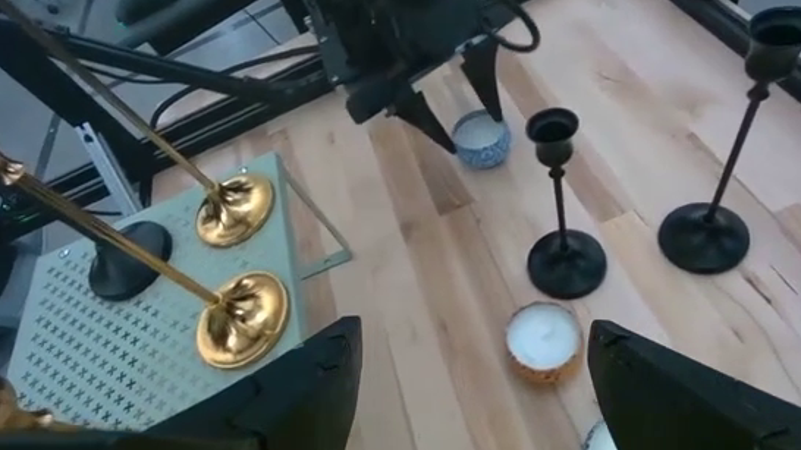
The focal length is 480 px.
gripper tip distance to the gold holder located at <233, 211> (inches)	11.4
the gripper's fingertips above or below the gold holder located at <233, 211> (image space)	below
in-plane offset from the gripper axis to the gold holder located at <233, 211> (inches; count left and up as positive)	(6.2, -1.4)
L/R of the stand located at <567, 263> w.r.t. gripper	right
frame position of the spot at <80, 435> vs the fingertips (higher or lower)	lower
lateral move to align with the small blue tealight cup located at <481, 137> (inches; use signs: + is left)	-1.5
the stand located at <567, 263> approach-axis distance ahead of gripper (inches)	11.3
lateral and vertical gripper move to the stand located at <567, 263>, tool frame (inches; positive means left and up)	(-4.1, -3.7)
